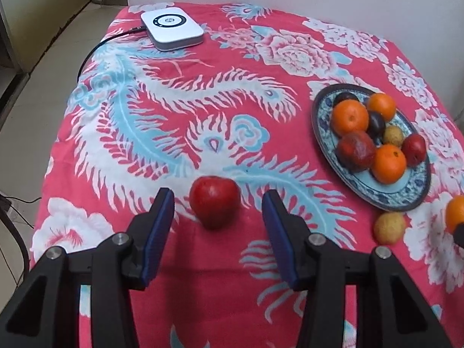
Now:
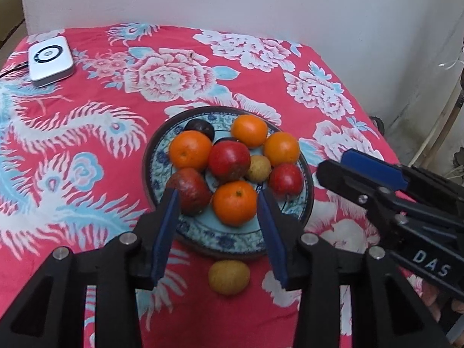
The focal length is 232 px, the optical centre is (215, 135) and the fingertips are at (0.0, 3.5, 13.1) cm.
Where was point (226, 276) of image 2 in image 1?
[396, 225]
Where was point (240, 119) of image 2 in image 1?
[376, 96]
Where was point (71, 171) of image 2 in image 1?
[233, 131]
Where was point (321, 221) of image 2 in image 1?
[434, 189]
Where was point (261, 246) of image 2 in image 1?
[406, 203]
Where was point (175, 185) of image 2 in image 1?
[353, 143]
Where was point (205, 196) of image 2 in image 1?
[373, 155]
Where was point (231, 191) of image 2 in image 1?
[390, 151]
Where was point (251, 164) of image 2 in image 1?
[387, 134]
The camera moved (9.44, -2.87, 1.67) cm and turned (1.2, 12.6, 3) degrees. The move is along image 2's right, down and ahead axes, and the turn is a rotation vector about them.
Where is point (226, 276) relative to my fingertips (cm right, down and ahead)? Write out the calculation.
Same point in image 1: (396, 225)
Lens distortion: too large to triangulate
Depth by eye ≈ 12.5 cm
Right of the camera ≈ 0.6 cm
Down from the camera ≈ 8.8 cm
From the fingertips = (right, down, depth) - fingertips = (0.6, 8.8, 12.5) - (0.0, 3.5, 13.1) = (0.6, 5.3, -0.6) cm
Between the fingers? no
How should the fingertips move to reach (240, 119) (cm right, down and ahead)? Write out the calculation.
Same point in image 1: (376, 96)
Lens distortion: too large to triangulate
Depth by eye ≈ 20.8 cm
Right of the camera = (x - centre x) * depth / focal length = (240 - 215) * 20.8 / 232 = 2.2 cm
Down from the camera = (y - centre y) * depth / focal length = (119 - 135) * 20.8 / 232 = -1.4 cm
From the fingertips = (right, down, depth) - fingertips = (2.2, -1.4, 20.8) - (0.0, 3.5, 13.1) = (2.2, -4.9, 7.7) cm
Between the fingers? no
